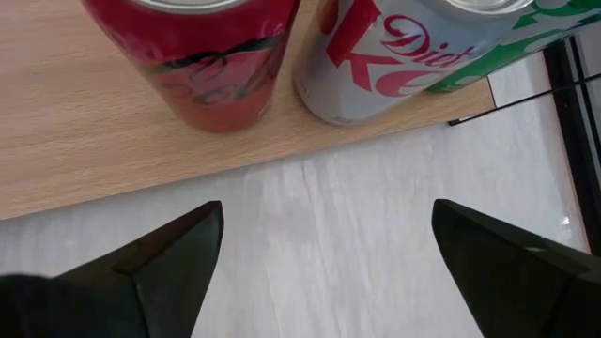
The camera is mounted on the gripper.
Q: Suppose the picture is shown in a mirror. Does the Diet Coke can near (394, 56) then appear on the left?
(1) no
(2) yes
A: 2
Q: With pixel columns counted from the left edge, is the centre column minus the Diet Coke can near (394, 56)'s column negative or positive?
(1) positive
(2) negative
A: 2
